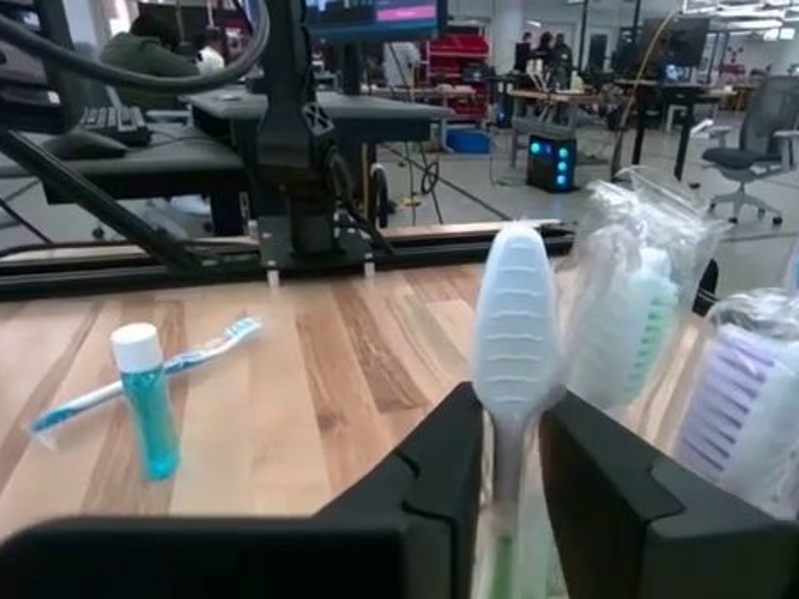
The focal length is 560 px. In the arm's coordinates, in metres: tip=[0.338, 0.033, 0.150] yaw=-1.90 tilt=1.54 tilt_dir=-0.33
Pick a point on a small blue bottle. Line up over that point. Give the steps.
Small blue bottle: at (146, 403)
Where the gripper would land: (511, 404)
Error right in the image: about -0.189 m
Error up in the image: about 0.178 m
Image right, in the arm's axes = (cos(yaw), sin(yaw)) = (cos(-1.90), sin(-1.90)) = (-0.323, -0.946)
Image up, in the arm's axes = (-sin(yaw), cos(yaw)) = (0.946, -0.323)
Move = error right * image right + error up * image up = -0.189 * (-0.323, -0.946) + 0.178 * (0.946, -0.323) = (0.229, 0.121) m
Target = tip + move = (0.338, 0.033) + (0.229, 0.121) = (0.567, 0.154) m
Distance to move = sqrt(0.229^2 + 0.121^2) = 0.259 m
Lined up to begin with (within 0.02 m)? 0.259 >= 0.02, so no
